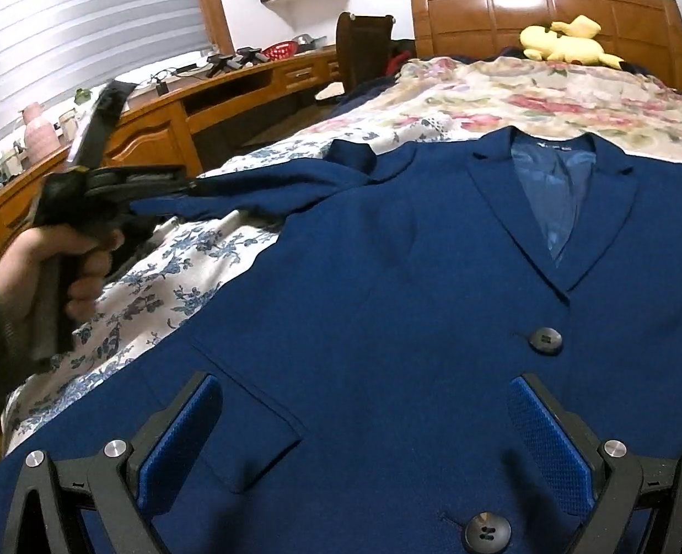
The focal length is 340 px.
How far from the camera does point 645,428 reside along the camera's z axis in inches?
3.64

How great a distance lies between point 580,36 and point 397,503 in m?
1.617

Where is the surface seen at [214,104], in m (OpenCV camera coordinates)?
(-0.503, -0.670, 1.163)

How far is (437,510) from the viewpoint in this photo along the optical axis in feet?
0.339

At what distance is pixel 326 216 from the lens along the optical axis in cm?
29.8

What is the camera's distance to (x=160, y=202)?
1.128 ft

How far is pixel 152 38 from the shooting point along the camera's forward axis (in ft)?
3.798

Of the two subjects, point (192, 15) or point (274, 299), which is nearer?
point (274, 299)

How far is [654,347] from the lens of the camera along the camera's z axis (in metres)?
0.121

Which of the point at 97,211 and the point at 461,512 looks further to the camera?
the point at 97,211

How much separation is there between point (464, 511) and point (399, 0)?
6.623ft

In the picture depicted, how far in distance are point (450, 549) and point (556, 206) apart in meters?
0.284

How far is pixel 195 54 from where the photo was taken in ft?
4.500

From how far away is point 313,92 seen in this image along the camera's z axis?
1.546 metres

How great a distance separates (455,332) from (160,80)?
5.222ft

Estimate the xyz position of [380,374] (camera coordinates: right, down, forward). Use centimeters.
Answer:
(1.9, 4.8, 16.4)

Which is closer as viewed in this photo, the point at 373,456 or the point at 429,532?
the point at 429,532

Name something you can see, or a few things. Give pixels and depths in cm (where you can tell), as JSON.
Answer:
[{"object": "wooden headboard", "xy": [544, 19], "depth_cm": 98.9}, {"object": "yellow plush toy", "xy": [567, 44], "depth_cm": 90.7}, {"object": "navy blazer", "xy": [423, 289], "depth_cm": 20.4}, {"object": "wooden desk", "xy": [236, 91], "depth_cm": 122.7}, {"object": "chair", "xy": [363, 47], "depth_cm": 108.8}, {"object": "flowered quilt", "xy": [561, 96]}]
